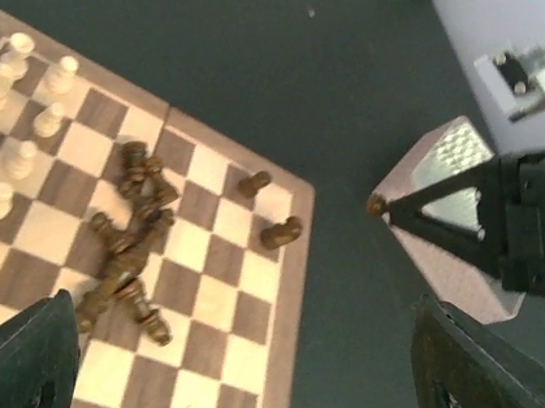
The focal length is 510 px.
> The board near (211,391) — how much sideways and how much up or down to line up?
left 2.3 centimetres and down 19.5 centimetres
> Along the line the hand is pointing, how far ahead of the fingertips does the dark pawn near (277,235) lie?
23.1 centimetres
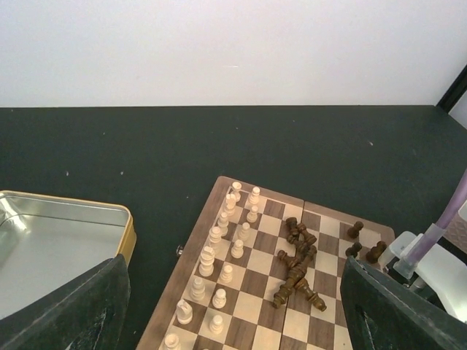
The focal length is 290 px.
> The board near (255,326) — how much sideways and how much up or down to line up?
right 2.1 centimetres and down 21.8 centimetres
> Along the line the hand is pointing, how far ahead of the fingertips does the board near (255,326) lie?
14.4 centimetres
